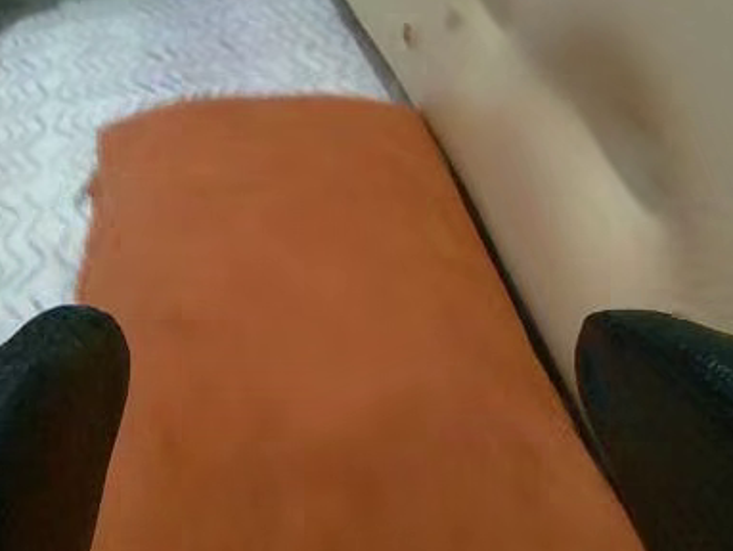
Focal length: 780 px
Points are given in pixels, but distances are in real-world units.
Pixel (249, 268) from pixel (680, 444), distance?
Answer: 28.1 cm
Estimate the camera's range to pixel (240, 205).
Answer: 39.1 cm
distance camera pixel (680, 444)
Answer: 8.0 cm
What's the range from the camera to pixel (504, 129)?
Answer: 39.1 cm
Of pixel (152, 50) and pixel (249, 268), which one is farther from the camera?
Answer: pixel (152, 50)
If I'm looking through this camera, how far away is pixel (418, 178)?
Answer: 43.4 cm
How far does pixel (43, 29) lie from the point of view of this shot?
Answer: 87.8 cm
